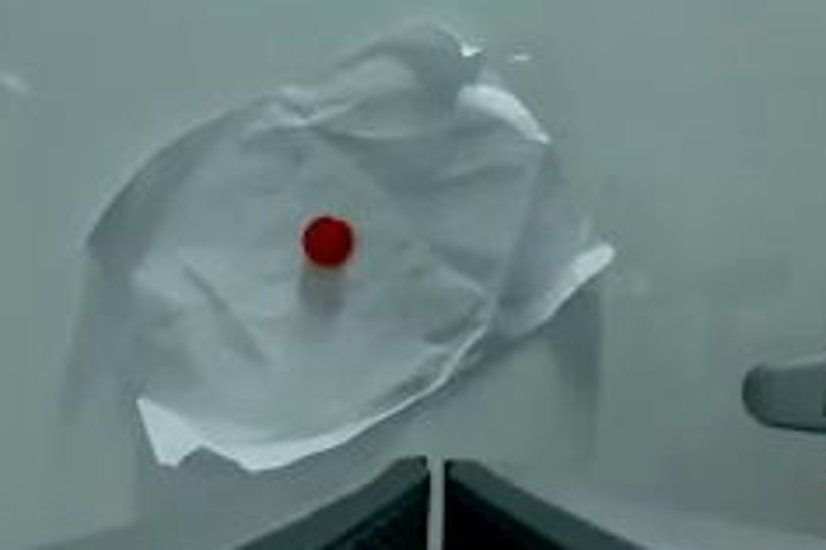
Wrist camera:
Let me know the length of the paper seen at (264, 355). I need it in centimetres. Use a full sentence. The estimate for the length of the paper seen at (264, 355) is 29.8 cm.
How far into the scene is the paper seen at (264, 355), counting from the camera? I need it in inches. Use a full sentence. The paper seen at (264, 355) appears at a camera distance of 11.6 in.
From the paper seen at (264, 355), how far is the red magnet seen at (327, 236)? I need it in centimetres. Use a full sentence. The red magnet seen at (327, 236) lies at a distance from the paper seen at (264, 355) of about 8.0 cm.
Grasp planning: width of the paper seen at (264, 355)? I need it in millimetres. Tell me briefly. The paper seen at (264, 355) is roughly 212 mm across.
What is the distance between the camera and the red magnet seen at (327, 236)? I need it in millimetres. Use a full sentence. In this image, the depth of the red magnet seen at (327, 236) is roughly 310 mm.
